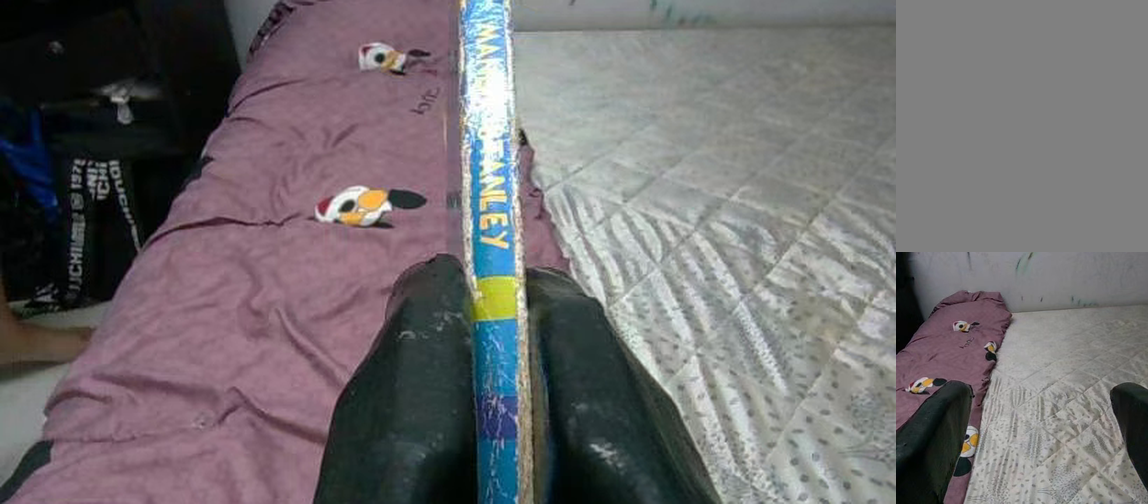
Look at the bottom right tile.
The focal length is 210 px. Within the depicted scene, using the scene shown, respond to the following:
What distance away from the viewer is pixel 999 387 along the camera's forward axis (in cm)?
73.1

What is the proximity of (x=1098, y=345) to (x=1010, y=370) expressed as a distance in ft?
1.292

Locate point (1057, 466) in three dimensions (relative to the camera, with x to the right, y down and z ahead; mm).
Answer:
(79, 197, 475)

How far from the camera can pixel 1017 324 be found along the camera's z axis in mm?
1177

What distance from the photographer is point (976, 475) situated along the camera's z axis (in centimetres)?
48.2

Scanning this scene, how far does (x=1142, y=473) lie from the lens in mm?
79

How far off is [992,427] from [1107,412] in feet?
1.049

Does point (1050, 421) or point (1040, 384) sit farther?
point (1040, 384)

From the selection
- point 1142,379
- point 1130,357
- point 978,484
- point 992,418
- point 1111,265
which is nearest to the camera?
point 978,484

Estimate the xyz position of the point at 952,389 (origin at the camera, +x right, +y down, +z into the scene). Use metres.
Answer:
(-0.027, 0.005, 0.085)

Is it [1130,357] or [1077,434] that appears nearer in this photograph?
[1077,434]

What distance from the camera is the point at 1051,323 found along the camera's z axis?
3.734 ft

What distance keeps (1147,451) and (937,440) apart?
0.072 m

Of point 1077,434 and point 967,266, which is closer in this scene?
point 1077,434

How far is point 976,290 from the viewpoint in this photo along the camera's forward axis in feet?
4.257

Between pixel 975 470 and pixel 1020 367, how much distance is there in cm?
42.3

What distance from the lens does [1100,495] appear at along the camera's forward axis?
415mm

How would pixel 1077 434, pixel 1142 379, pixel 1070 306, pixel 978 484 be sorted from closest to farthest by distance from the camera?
pixel 978 484 → pixel 1077 434 → pixel 1142 379 → pixel 1070 306

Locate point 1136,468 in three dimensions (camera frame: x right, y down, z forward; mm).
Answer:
(45, 36, 83)

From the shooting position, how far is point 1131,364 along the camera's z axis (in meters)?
0.759

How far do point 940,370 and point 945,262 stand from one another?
0.760 metres

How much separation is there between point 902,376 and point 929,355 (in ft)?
0.493

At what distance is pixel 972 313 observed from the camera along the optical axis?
1.177 metres
